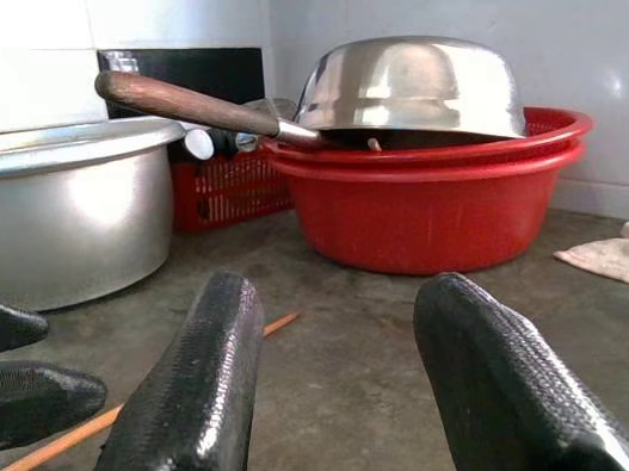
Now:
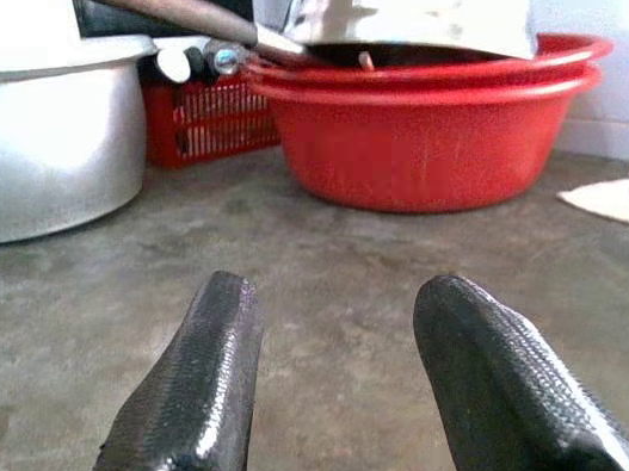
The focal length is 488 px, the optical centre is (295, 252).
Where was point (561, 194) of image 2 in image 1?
[558, 254]
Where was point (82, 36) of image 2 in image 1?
[110, 117]
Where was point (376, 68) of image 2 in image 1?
[383, 150]
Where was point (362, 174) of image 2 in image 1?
[373, 241]
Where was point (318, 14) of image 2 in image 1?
[329, 103]
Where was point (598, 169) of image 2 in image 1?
[592, 228]
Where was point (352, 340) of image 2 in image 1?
[373, 398]
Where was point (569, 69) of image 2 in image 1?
[557, 145]
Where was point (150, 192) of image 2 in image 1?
[176, 258]
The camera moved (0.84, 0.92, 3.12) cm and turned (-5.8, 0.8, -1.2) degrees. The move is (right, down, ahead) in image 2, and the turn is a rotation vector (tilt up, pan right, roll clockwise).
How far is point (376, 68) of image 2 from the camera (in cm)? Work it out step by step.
In image 1: (383, 150)
Lens distortion: small
Without the rotation = (383, 150) rotated by (5.8, -0.8, 1.2) degrees = (381, 99)
Parallax in y = 99 − 68 = 31 px
Pixels from centre = 99 − 252 = -153 px
Depth = (focal length × move down − pixels from centre × move ahead) / parallax = (488 × 0.92 − (-153) × 3.12) / 31 = (448.96 − (-477.36)) / 31 = 926.32 / 31 = 29.9 cm
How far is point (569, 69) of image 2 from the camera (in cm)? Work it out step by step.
In image 1: (557, 145)
Lens distortion: small
Without the rotation = (557, 145) rotated by (5.8, -0.8, 1.2) degrees = (558, 99)
Parallax in y = 99 − 69 = 30 px
Pixels from centre = 99 − 252 = -153 px
Depth = (focal length × move down − pixels from centre × move ahead) / parallax = (488 × 0.92 − (-153) × 3.12) / 30 = (448.96 − (-477.36)) / 30 = 926.32 / 30 = 30.9 cm
